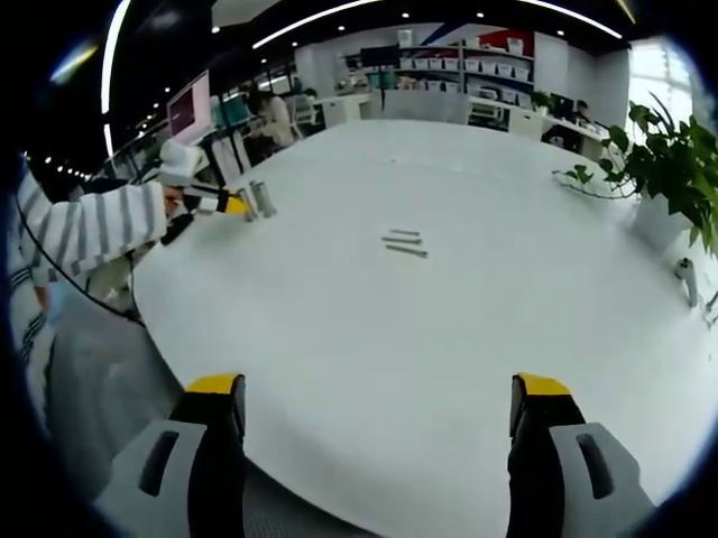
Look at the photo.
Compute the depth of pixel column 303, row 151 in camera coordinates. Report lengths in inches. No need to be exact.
27 inches.
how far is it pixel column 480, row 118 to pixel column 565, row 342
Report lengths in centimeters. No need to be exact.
436 centimeters.
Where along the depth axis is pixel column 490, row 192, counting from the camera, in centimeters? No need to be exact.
39 centimeters.
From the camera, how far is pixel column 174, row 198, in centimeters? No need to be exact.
28 centimeters.
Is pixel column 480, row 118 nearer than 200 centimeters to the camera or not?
No.
